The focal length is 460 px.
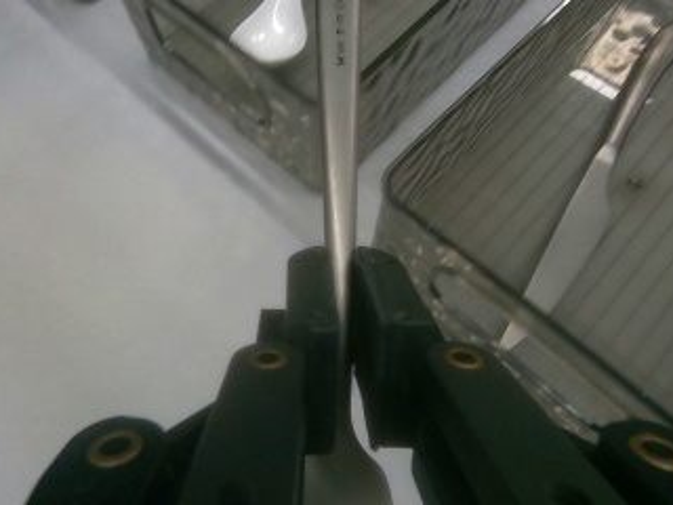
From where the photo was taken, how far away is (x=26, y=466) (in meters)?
0.19

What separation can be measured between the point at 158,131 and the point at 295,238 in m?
0.10

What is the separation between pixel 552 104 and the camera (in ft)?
0.88

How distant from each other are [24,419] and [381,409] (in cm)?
20.5

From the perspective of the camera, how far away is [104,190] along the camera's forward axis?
0.793 feet

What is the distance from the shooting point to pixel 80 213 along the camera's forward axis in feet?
0.78

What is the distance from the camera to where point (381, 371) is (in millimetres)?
74

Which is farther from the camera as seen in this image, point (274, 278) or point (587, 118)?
point (587, 118)

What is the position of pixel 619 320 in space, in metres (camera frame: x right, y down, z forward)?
(0.134, 0.033, 0.227)

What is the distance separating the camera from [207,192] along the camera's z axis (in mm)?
244

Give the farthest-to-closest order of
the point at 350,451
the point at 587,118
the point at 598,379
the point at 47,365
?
1. the point at 587,118
2. the point at 47,365
3. the point at 598,379
4. the point at 350,451

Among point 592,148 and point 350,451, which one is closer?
point 350,451

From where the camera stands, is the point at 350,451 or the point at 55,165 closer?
the point at 350,451

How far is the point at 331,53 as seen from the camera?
3.70 inches

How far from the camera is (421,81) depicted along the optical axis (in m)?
0.24

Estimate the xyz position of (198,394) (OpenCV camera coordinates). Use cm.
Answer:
(-6.4, 6.6, 20.8)

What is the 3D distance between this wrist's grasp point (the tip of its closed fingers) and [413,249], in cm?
7.1

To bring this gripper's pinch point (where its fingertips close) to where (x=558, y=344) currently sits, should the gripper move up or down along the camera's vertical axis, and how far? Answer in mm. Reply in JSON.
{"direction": "down", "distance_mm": 23}

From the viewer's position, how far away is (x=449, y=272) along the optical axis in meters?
0.17

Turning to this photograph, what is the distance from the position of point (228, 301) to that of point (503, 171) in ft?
0.53

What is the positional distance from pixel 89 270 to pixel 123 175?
56 millimetres

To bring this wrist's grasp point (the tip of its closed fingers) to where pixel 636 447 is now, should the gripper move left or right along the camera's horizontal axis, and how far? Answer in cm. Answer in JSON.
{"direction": "right", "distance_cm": 3.6}

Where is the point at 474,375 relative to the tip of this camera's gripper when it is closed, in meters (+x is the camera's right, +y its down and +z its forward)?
(0.020, 0.011, -0.046)

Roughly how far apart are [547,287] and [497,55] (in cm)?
14.5

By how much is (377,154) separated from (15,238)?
0.659 feet

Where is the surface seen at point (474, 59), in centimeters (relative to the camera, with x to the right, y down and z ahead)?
(8.2, -11.5, 27.9)

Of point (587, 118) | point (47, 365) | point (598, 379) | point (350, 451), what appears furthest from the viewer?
point (587, 118)
